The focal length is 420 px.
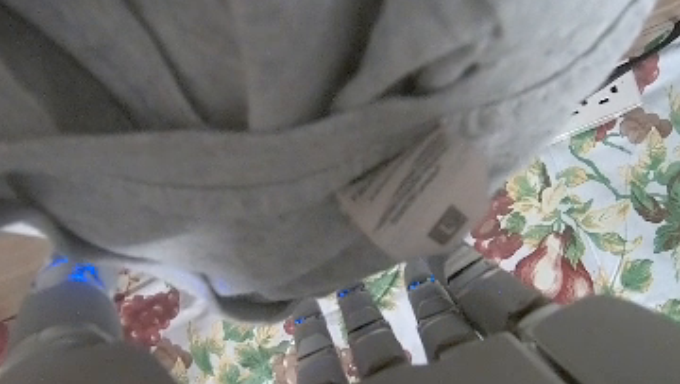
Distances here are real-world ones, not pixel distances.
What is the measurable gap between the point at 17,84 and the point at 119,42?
1.8 centimetres

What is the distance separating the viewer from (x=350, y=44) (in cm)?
6.7

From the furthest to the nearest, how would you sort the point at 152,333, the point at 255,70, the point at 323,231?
the point at 152,333, the point at 323,231, the point at 255,70

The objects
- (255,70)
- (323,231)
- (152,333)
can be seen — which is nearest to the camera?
(255,70)

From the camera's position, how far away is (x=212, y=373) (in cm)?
47.6

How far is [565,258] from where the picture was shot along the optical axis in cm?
54.2

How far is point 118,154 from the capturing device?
74 millimetres

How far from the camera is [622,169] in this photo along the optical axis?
56.6cm

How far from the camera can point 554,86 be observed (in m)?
0.079

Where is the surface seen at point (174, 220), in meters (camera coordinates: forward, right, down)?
(0.082, -0.032, 0.006)

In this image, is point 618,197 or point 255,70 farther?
point 618,197

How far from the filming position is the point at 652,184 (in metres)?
0.560

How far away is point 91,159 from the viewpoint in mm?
75

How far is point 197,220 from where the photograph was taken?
8.3cm

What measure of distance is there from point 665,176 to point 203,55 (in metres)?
0.670

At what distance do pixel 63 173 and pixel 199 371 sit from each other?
466 mm

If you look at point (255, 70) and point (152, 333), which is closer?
point (255, 70)

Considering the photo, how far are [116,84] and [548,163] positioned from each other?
0.594 m

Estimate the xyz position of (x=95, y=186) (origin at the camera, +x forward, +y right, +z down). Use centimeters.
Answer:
(7.9, -4.6, 0.0)

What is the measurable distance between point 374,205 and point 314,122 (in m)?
0.019

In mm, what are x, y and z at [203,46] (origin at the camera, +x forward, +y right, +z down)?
(64, -20, -19)

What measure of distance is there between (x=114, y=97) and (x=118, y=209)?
21mm

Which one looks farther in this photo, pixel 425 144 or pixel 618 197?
pixel 618 197
